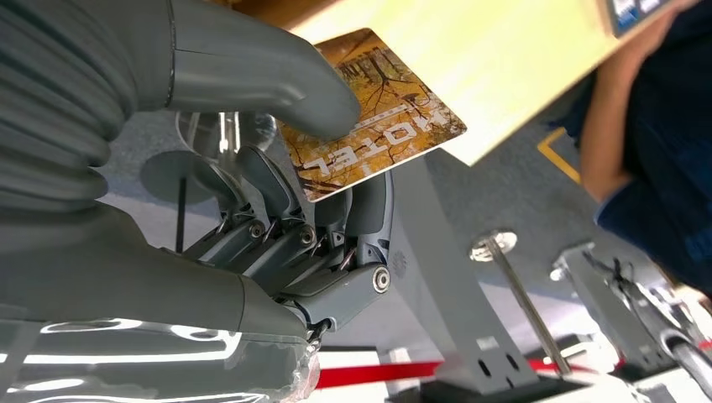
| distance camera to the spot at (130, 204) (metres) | 1.34 |
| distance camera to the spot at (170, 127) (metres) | 1.16 |
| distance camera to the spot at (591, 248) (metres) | 2.26 |
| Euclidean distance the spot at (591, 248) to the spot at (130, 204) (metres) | 2.44 |
